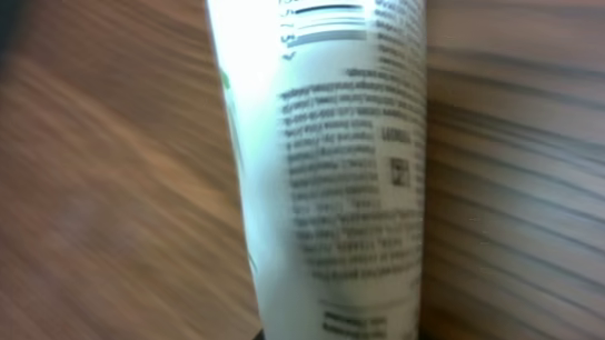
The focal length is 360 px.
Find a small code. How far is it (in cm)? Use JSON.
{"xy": [328, 21], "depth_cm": 6.6}
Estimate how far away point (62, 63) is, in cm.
13.7
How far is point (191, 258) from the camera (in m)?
0.124
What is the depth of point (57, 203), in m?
0.141
